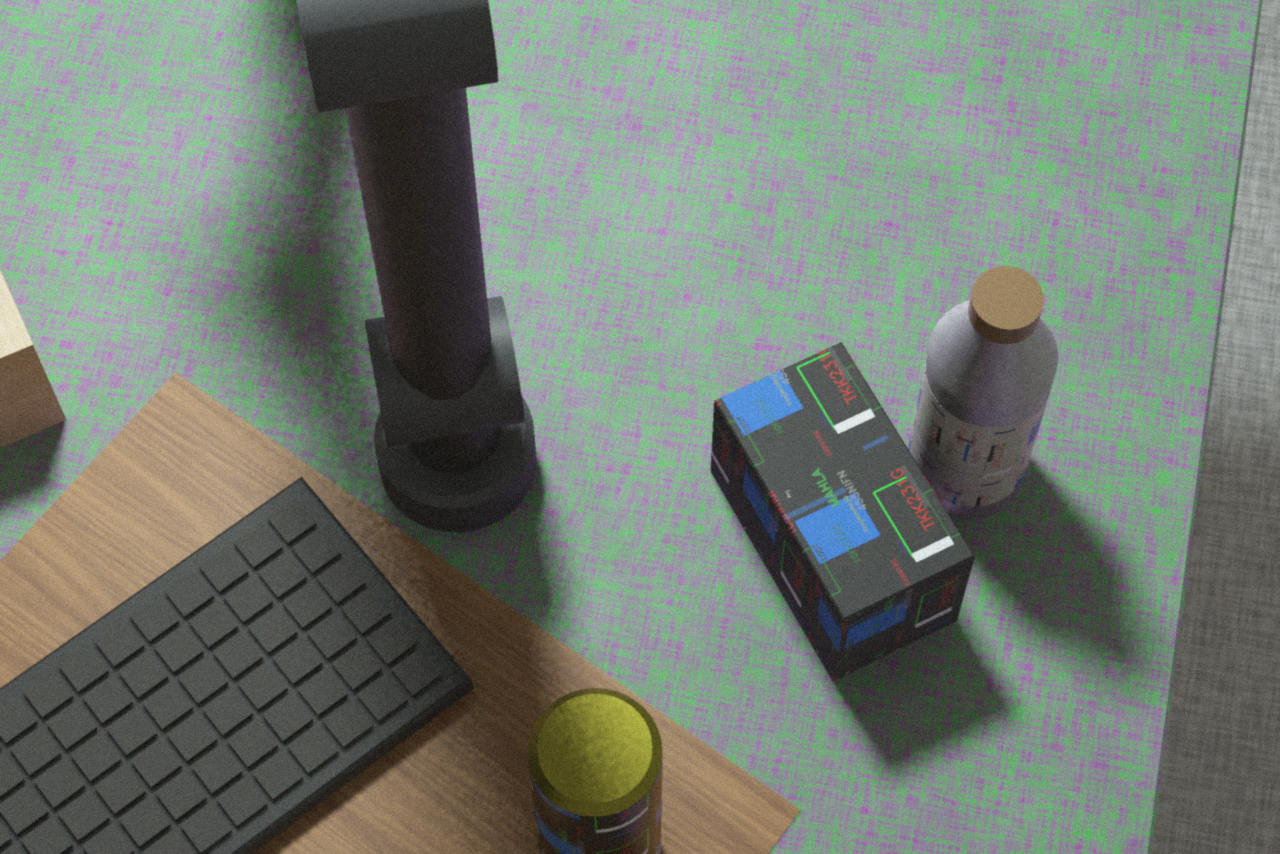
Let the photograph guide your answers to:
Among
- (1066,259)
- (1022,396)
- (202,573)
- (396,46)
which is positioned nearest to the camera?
(396,46)

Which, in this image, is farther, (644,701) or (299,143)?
(299,143)

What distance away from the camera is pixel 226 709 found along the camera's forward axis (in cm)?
115.2

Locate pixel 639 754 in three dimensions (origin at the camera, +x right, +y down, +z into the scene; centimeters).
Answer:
(0.0, 12.8, 101.9)

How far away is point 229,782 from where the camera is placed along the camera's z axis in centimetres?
113.9

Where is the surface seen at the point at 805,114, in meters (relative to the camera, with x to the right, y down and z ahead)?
(0.083, -0.157, 1.311)

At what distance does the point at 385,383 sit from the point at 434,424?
0.029m

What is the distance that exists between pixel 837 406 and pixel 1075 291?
0.176 m

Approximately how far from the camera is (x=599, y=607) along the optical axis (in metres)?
1.192

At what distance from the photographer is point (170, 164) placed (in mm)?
1298

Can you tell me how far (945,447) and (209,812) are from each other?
0.359 meters

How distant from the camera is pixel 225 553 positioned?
1185mm

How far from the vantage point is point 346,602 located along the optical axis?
3.863 feet

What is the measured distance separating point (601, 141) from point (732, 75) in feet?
0.252

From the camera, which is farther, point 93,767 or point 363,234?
point 363,234

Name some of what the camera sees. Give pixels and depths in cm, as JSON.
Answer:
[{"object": "bottle", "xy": [984, 394], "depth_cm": 110.6}, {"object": "can", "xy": [596, 775], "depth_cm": 101.5}]

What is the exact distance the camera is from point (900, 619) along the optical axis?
3.759 feet

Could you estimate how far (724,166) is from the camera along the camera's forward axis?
129.7 centimetres
